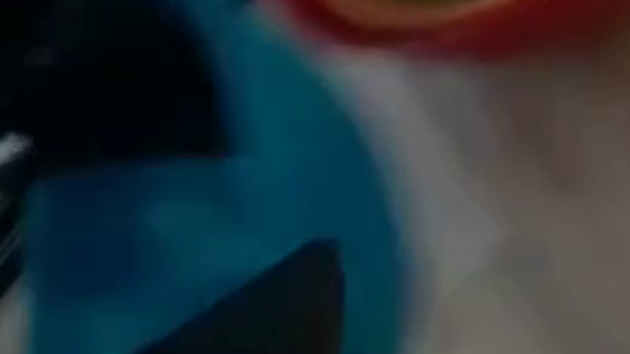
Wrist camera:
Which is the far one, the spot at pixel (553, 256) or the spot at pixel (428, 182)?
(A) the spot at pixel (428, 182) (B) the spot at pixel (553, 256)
(A) the spot at pixel (428, 182)
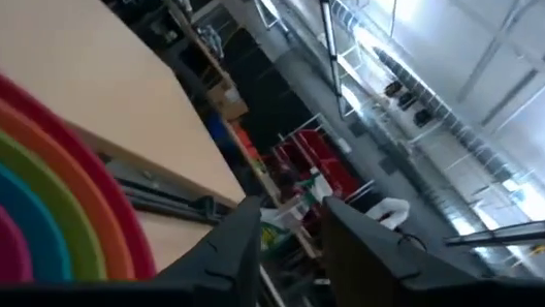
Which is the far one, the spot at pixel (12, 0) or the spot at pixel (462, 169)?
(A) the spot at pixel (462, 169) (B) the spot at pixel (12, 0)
(A) the spot at pixel (462, 169)
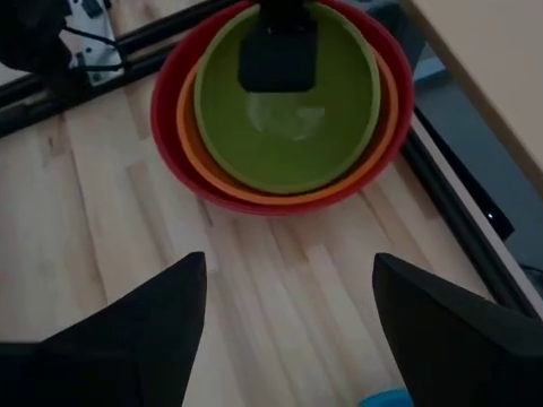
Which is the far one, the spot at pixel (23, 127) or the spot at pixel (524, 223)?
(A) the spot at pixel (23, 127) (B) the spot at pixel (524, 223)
(B) the spot at pixel (524, 223)
